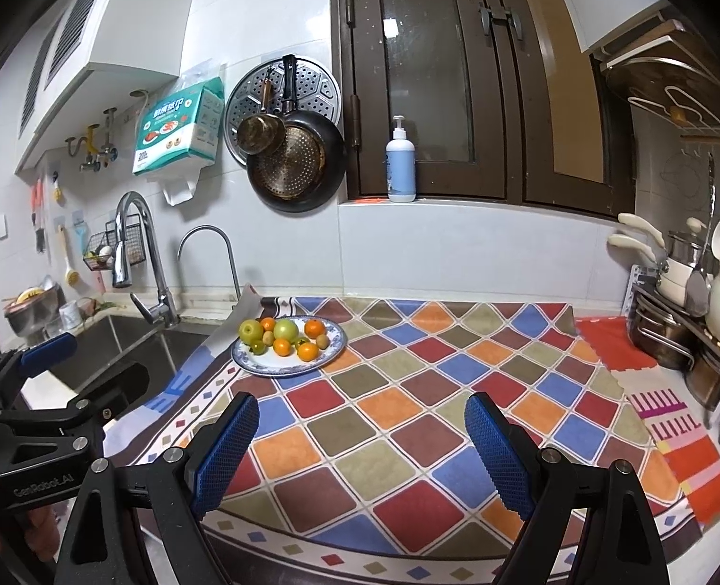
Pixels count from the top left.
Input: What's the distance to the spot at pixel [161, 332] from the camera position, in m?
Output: 0.666 m
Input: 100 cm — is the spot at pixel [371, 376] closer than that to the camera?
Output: yes
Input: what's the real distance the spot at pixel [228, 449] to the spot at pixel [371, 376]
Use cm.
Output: 38.1 cm
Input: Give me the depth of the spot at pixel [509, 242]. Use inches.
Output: 21.8 in
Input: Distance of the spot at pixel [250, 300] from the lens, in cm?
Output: 64.6 cm
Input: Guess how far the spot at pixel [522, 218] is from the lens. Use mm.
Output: 529 mm
